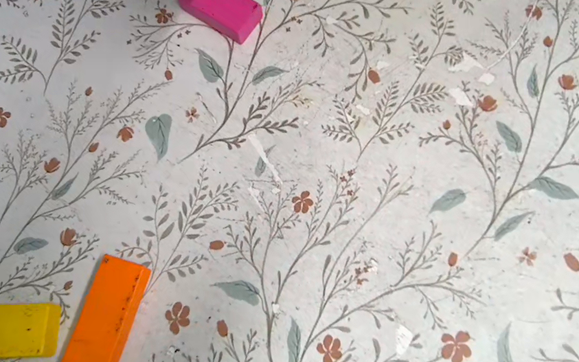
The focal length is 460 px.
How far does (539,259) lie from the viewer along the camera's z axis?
0.936ft

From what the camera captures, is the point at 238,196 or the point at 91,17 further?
the point at 91,17

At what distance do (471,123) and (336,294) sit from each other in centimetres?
14.1

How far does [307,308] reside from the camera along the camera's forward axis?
0.934ft

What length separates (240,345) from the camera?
0.919ft

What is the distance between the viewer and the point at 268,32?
349mm

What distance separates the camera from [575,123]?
31.1 centimetres

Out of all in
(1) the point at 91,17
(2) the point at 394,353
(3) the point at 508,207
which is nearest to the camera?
(2) the point at 394,353

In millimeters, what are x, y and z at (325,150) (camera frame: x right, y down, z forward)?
(24, -19, 316)

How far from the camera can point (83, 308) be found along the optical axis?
0.28 metres

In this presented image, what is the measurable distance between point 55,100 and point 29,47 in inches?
2.13

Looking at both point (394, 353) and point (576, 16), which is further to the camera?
point (576, 16)

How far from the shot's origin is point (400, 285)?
0.936 ft

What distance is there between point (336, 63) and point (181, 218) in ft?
0.49

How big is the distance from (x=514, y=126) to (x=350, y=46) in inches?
4.88

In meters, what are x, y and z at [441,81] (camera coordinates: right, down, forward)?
(0.106, -0.066, 0.327)

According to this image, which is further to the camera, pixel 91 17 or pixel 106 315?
pixel 91 17

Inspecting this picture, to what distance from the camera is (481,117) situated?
31.6 centimetres

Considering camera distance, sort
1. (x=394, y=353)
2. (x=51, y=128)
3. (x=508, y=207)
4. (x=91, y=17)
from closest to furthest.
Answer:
(x=394, y=353) → (x=508, y=207) → (x=51, y=128) → (x=91, y=17)

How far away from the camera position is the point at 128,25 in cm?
35.9

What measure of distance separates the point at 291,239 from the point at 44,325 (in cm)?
15.7

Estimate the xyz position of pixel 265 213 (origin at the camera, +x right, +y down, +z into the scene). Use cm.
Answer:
(-1.6, 2.0, 30.5)

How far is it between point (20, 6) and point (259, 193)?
0.25 meters
